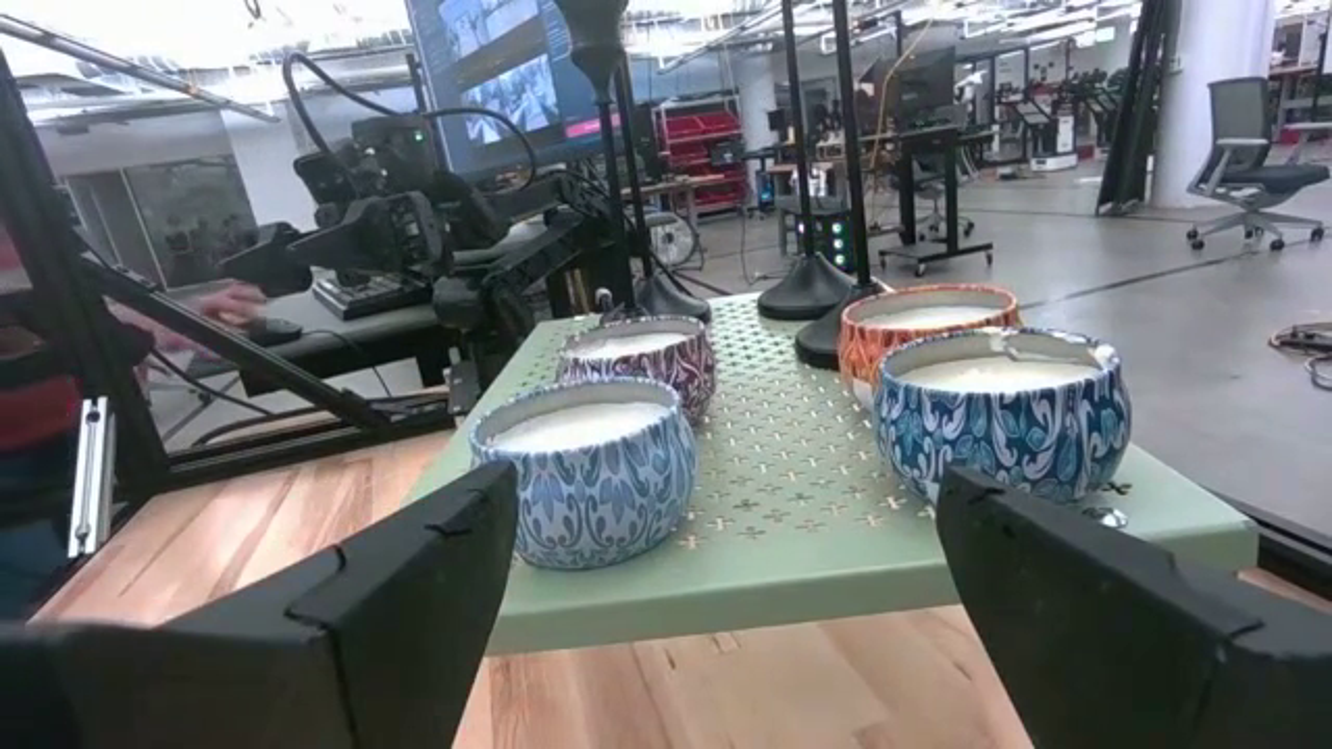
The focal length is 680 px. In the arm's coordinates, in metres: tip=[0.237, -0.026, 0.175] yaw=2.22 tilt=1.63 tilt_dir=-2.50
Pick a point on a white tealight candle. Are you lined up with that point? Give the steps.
White tealight candle: pixel (575, 427)
Where the gripper would land if it went straight down: (758, 716)
Gap right in the image ≈ -0.038 m
Gap up in the image ≈ 0.077 m
Image right, in the arm's axes = (cos(yaw), sin(yaw)) = (cos(2.22), sin(2.22)) = (-0.605, 0.797)
Image up, in the arm's axes = (-sin(yaw), cos(yaw)) = (-0.797, -0.605)
Move = gap right × image right + gap up × image up = -0.038 × (-0.605, 0.797) + 0.077 × (-0.797, -0.605) = (-0.038, -0.077) m
Goal = tip + move = (0.237, -0.026) + (-0.038, -0.077) = (0.199, -0.103) m
Length of the move = √((-0.038)² + (-0.077)²) = 0.086 m
Lined up (within 0.02 m)? 0.086 ≥ 0.02, so no
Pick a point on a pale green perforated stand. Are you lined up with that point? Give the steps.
Pale green perforated stand: pixel (802, 544)
Where the gripper would land if it went straight down: (758, 716)
Gap right in the image ≈ 0.018 m
Gap up in the image ≈ 0.052 m
Image right, in the arm's axes = (cos(yaw), sin(yaw)) = (cos(2.22), sin(2.22)) = (-0.605, 0.797)
Image up, in the arm's axes = (-sin(yaw), cos(yaw)) = (-0.797, -0.605)
Move = gap right × image right + gap up × image up = 0.018 × (-0.605, 0.797) + 0.052 × (-0.797, -0.605) = (-0.052, -0.017) m
Goal = tip + move = (0.237, -0.026) + (-0.052, -0.017) = (0.185, -0.043) m
Length of the move = √((-0.052)² + (-0.017)²) = 0.055 m
Lined up (within 0.02 m)? 0.055 ≥ 0.02, so no
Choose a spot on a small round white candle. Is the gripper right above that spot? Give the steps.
Small round white candle: pixel (968, 313)
Where the gripper would land if it went straight down: (758, 716)
Gap right in the image ≈ 0.094 m
Gap up in the image ≈ 0.132 m
Image right, in the arm's axes = (cos(yaw), sin(yaw)) = (cos(2.22), sin(2.22)) = (-0.605, 0.797)
Image up, in the arm's axes = (-sin(yaw), cos(yaw)) = (-0.797, -0.605)
Move = gap right × image right + gap up × image up = 0.094 × (-0.605, 0.797) + 0.132 × (-0.797, -0.605) = (-0.162, -0.005) m
Goal = tip + move = (0.237, -0.026) + (-0.162, -0.005) = (0.075, -0.031) m
Length of the move = √((-0.162)² + (-0.005)²) = 0.162 m
Lined up (within 0.02 m)? 0.162 ≥ 0.02, so no
